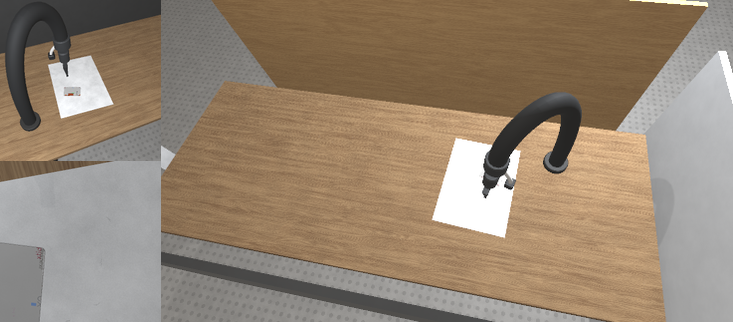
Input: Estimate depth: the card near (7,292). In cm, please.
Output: 18.6
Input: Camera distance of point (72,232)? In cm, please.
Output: 16.8
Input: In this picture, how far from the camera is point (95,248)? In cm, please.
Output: 16.8
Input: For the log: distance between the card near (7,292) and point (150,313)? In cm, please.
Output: 11.5
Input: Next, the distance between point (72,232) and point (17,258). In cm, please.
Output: 4.8
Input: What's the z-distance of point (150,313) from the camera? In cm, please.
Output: 17.0
